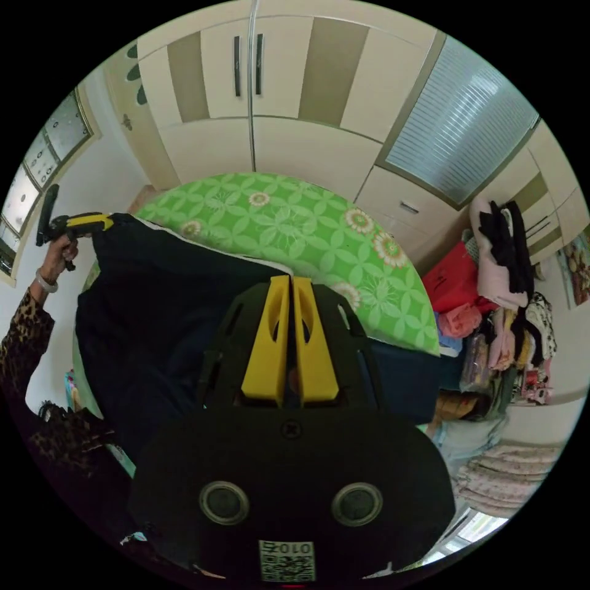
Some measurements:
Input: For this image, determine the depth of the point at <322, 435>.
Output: It's about 4.3 centimetres away.
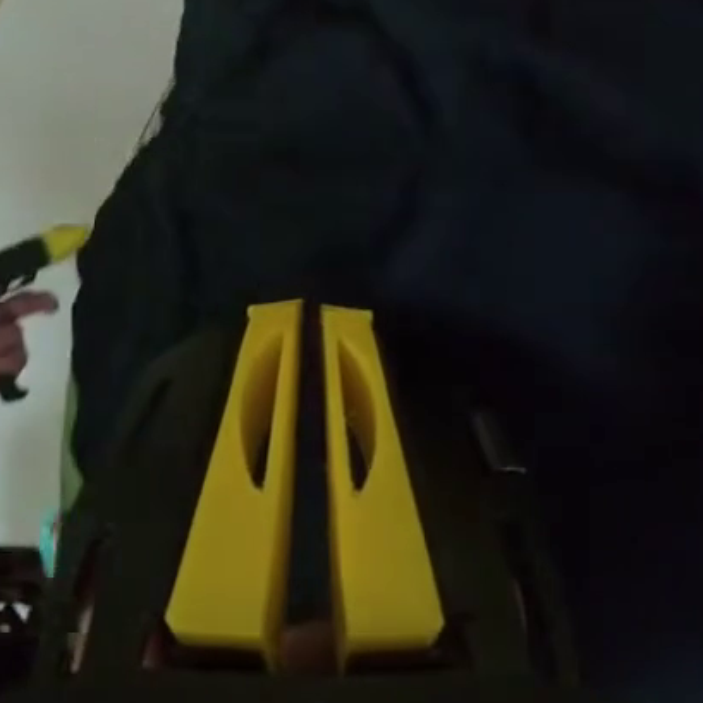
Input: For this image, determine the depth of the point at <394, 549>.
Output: It's about 7.0 centimetres away.
